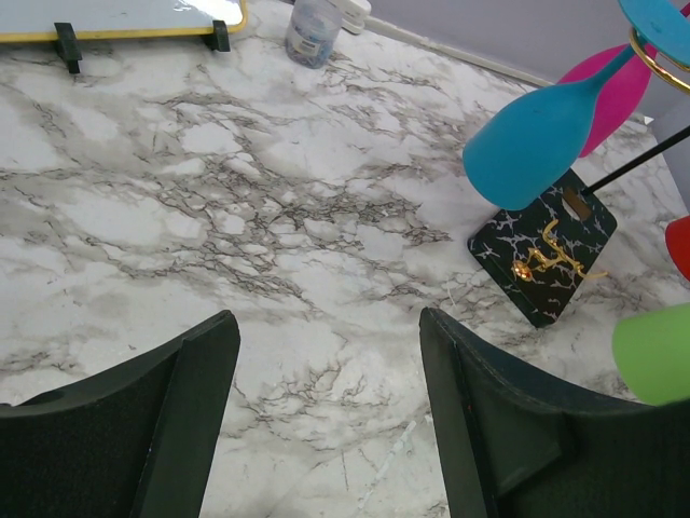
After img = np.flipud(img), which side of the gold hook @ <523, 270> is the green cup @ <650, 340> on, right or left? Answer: Right.
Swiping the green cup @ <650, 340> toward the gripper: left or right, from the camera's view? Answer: Left.
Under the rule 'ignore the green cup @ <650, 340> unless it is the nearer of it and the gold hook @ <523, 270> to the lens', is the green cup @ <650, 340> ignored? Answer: No.
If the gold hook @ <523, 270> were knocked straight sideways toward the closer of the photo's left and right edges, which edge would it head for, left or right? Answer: Right.
